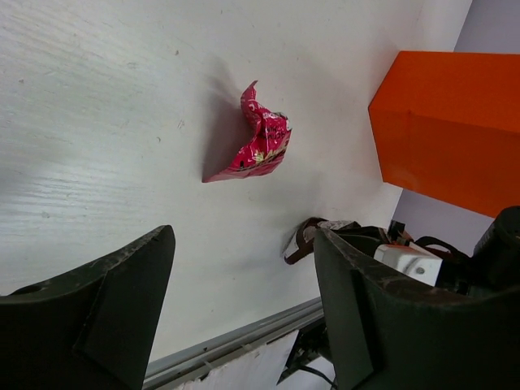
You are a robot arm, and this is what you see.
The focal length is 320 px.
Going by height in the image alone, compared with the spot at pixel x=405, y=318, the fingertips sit higher.
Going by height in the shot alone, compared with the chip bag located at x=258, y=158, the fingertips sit lower.
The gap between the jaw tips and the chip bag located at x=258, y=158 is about 10.3 cm.
